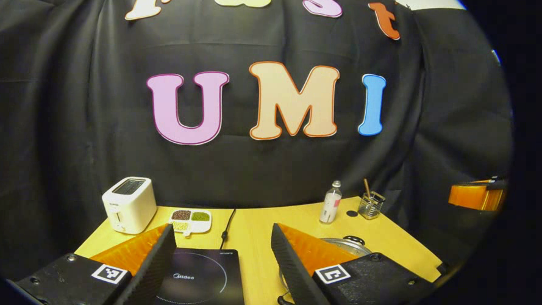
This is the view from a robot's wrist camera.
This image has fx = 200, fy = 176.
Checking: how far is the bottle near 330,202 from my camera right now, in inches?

roughly 25.2 inches

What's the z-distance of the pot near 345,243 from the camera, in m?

roughly 0.468 metres

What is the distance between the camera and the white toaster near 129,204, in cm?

roughly 43.9 centimetres

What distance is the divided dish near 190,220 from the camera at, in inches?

roughly 23.7 inches

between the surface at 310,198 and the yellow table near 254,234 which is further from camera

the surface at 310,198

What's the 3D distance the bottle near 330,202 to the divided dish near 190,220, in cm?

roughly 48.9 centimetres

